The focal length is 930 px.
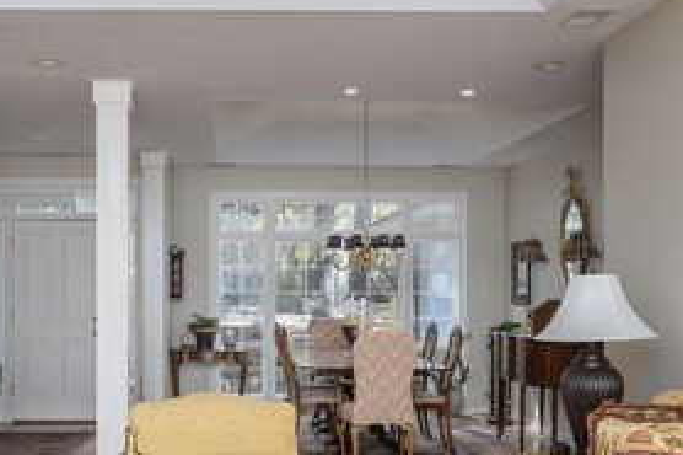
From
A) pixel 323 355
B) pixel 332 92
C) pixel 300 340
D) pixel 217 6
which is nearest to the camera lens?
pixel 217 6

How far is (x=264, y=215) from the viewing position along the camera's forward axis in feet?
32.2

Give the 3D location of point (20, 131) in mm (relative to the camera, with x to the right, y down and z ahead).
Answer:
(-2608, -785, 7393)

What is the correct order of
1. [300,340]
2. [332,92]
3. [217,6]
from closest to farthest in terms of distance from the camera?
[217,6] → [332,92] → [300,340]

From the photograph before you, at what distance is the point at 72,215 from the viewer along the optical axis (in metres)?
8.84

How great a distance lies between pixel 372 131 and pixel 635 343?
14.9 ft

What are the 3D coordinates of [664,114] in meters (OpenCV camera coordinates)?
(1.43, -0.50, 4.49)

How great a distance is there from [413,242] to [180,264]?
2.47 m

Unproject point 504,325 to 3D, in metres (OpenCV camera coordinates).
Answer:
(1.45, 0.90, 8.68)

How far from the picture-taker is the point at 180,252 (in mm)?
9485

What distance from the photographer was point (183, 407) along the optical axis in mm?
4038

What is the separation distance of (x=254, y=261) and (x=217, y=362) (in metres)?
1.19

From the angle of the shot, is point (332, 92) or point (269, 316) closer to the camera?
point (332, 92)

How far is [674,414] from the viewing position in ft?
11.2

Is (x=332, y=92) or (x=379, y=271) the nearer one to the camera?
(x=332, y=92)

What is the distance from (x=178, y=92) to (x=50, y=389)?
4032 mm

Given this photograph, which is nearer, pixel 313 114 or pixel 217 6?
pixel 217 6

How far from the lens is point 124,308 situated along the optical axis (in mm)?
5437

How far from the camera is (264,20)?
4477mm

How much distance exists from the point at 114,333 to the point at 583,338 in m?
2.72

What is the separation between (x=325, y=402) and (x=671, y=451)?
4.06m

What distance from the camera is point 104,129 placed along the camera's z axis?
560 cm

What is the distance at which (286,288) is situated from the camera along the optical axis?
32.0 feet
